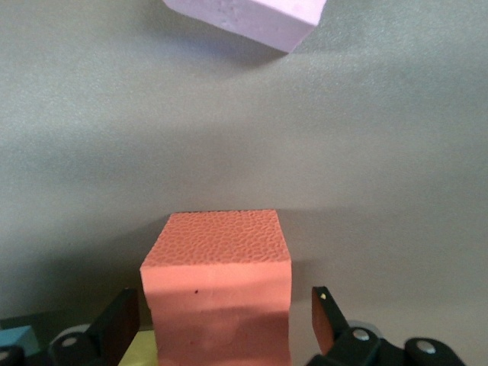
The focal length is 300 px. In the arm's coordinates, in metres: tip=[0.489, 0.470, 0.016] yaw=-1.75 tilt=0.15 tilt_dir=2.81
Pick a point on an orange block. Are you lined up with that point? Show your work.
Orange block: at (217, 297)
Spot straight below the gripper: (226, 291)
Offset right in the picture ≈ 0.001 m
Offset up in the picture ≈ 0.028 m, ignoring height (the point only appears below the landing spot because of the viewpoint)
Picture right, in the arm's axes = (cos(yaw), sin(yaw)) = (cos(-1.75), sin(-1.75)) = (-0.178, -0.984)
Picture up, in the arm's axes = (-sin(yaw), cos(yaw)) = (0.984, -0.178)
Move = offset right * picture right + offset up * picture up = 0.001 * (-0.178, -0.984) + 0.028 * (0.984, -0.178) = (0.027, -0.006) m
Target = tip + move = (0.489, 0.470) + (0.027, -0.006) = (0.516, 0.464) m
Distance to move = sqrt(0.027^2 + (-0.006)^2) = 0.028 m
Lined up (within 0.02 m)? 0.028 >= 0.02, so no
